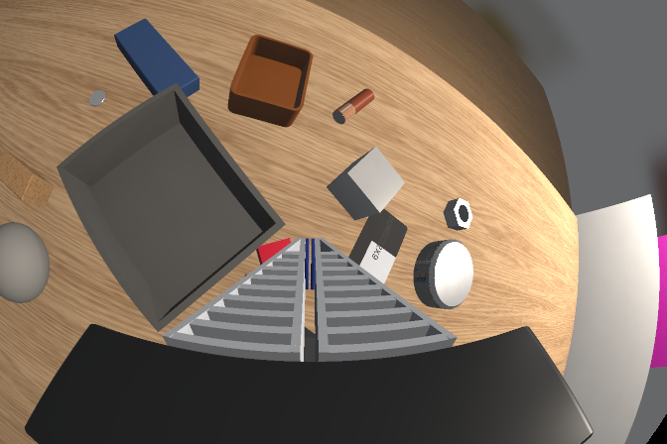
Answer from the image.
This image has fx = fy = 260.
Question: What's the hand-relative offset to the ball?
Answer: Left: 21.6 centimeters, down: 2.2 centimeters, back: 1.3 centimeters.

Question: Question for the scene: gripper goes 50 centimeters ahead in its facing direction — is the tray at (270, 81) still beyond it? (Y/N)
Answer: N.

Question: Depth estimate for the battery, please.
Answer: 28.6 centimeters.

Question: By how much, and which way, is point (333, 110) off to the side of the gripper?
Answer: Right: 2.7 centimeters.

Question: Sideways adjustment for the battery?
Answer: Right: 4.9 centimeters.

Question: How far do I shift left or right to line up with the block at (155, 59)?
Answer: Left: 16.1 centimeters.

